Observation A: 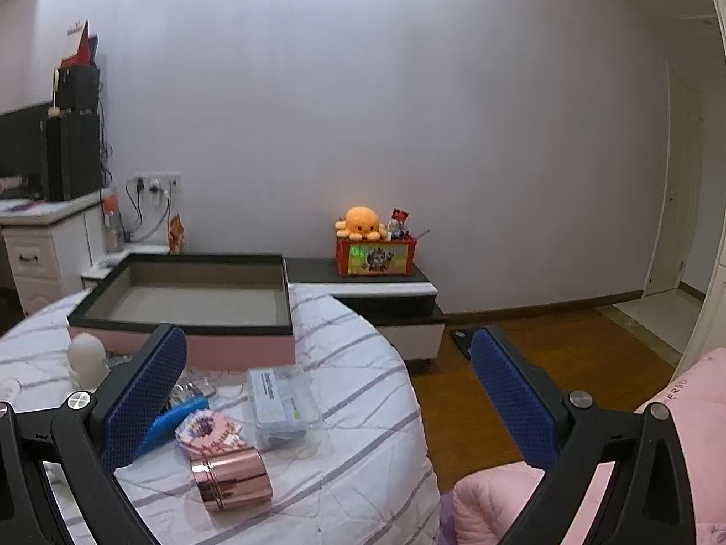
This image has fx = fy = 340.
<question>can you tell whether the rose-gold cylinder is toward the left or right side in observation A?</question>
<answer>left</answer>
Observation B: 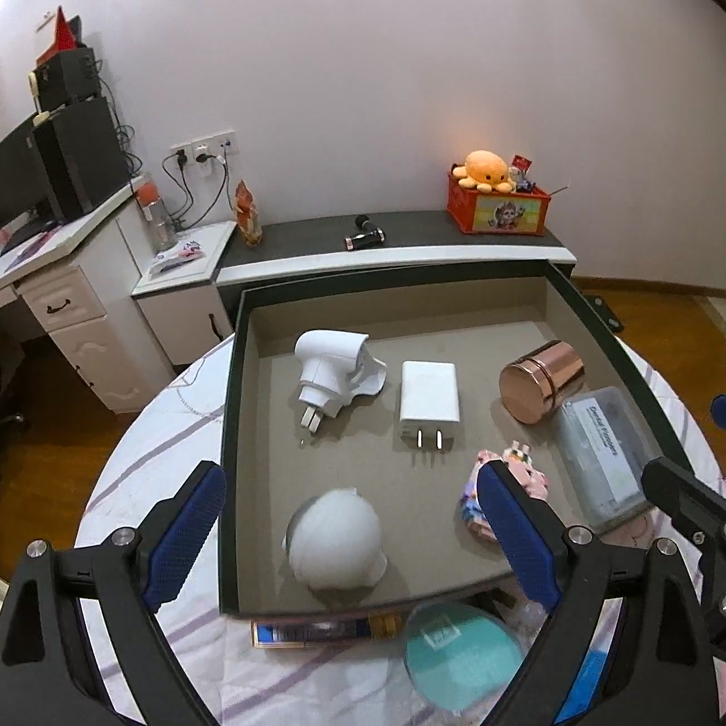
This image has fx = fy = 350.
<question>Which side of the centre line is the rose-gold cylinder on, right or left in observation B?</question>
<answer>right</answer>
